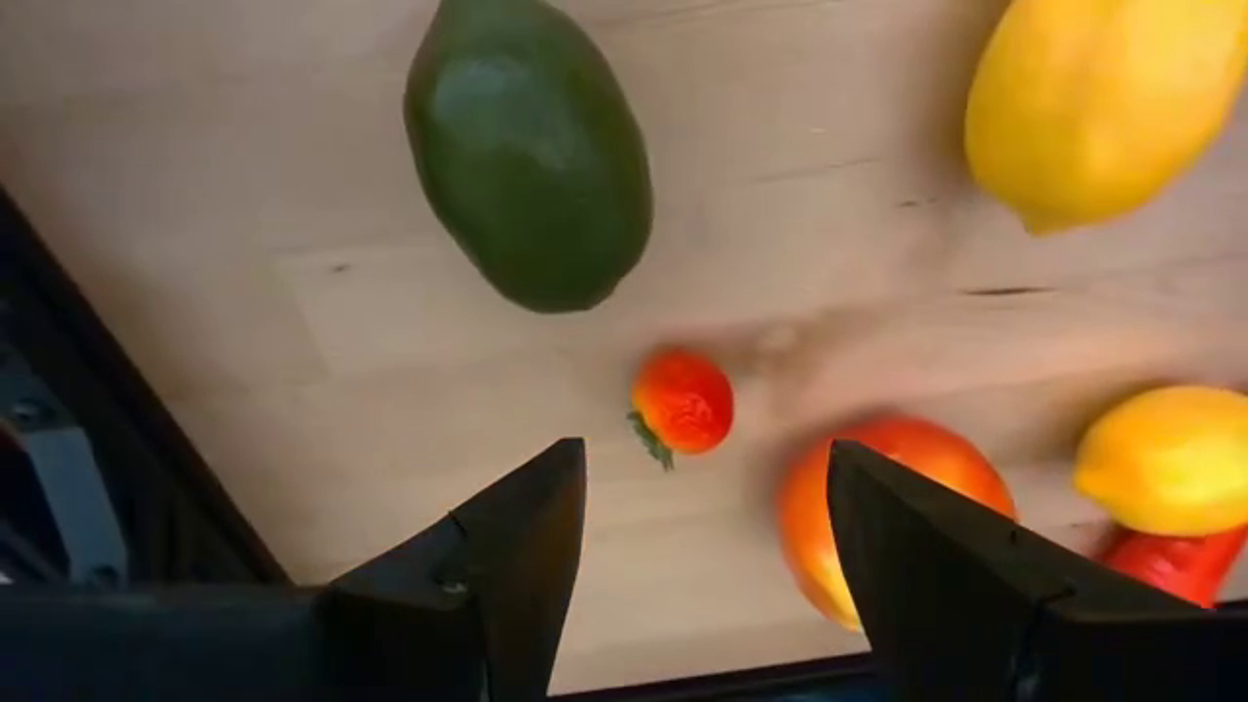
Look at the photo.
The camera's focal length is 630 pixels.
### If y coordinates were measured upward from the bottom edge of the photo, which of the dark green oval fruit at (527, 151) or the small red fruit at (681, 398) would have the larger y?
the dark green oval fruit

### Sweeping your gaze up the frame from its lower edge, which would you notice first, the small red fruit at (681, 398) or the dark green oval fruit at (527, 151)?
the small red fruit

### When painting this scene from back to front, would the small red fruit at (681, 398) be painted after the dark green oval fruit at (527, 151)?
no

